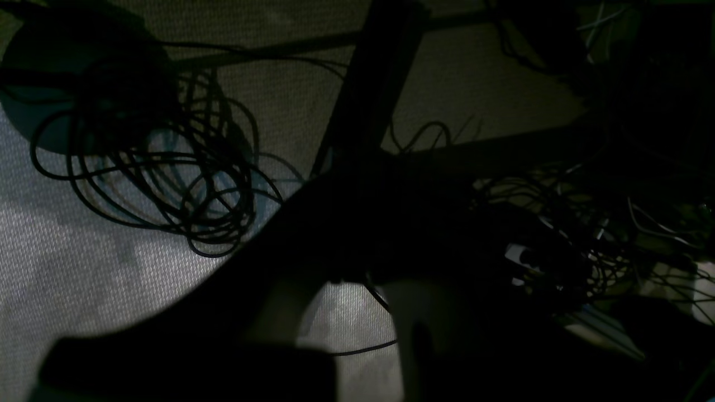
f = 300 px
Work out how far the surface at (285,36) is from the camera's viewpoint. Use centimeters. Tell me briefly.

The estimated depth of the surface at (285,36) from the camera is 59.5 cm.

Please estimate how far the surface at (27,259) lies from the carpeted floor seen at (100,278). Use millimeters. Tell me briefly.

distance from the surface at (27,259) to the carpeted floor seen at (100,278) is roughly 119 mm

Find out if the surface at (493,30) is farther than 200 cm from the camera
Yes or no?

no

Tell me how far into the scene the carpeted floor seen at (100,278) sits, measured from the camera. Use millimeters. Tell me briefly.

In camera coordinates, the carpeted floor seen at (100,278) has a depth of 590 mm.

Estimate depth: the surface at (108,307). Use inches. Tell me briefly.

Along the camera's viewing axis, the surface at (108,307) is 23.9 in out.

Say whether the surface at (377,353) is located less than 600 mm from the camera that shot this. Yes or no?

no

